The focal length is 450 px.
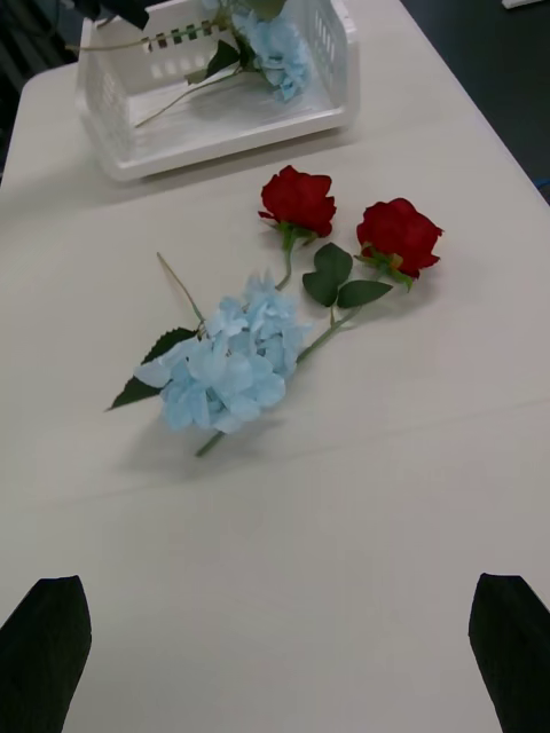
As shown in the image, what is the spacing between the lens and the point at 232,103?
0.70 metres

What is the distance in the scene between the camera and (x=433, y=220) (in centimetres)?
53.1

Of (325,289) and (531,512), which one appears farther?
(325,289)

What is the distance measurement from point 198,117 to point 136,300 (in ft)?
1.16

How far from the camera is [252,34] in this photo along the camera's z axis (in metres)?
0.62

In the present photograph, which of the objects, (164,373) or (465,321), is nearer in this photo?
(164,373)

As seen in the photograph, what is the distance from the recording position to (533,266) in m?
0.48

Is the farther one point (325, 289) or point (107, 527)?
point (325, 289)

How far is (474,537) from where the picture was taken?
0.36m

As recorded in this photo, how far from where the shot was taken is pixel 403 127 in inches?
24.63

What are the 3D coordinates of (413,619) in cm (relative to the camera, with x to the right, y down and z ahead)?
(10.9, 19.1, 33.9)

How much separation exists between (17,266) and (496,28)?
2414mm

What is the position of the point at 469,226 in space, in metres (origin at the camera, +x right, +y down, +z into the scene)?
(0.232, -0.165, 0.519)

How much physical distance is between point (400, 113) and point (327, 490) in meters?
0.55

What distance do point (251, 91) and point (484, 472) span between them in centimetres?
66.1

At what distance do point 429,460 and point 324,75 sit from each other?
0.59 meters

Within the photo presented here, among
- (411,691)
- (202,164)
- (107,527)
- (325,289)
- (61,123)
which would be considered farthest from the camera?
(61,123)

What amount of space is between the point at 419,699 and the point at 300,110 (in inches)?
27.98

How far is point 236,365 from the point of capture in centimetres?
39.0

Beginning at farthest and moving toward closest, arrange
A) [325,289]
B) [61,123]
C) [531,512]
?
[61,123] → [325,289] → [531,512]

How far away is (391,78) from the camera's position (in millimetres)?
690

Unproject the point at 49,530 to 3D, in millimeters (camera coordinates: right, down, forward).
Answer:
(-207, 154, 421)

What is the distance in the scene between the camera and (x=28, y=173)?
728 mm
